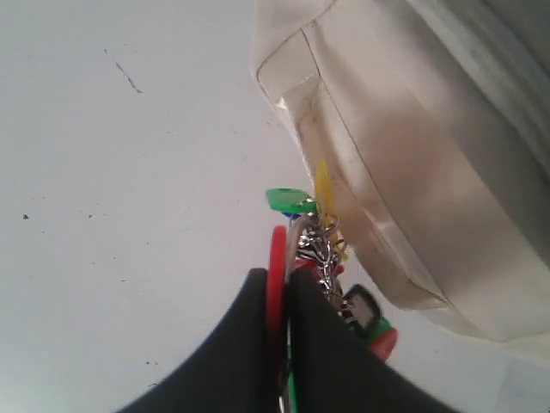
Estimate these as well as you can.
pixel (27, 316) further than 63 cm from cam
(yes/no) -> No.
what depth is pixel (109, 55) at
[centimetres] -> About 31.3 cm from the camera.
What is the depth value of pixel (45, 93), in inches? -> Roughly 12.7 in from the viewpoint.
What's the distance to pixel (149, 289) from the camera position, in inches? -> It's about 12.3 in away.
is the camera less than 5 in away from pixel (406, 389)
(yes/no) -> Yes.
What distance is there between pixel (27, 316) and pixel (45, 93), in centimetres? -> Approximately 17.2 cm.
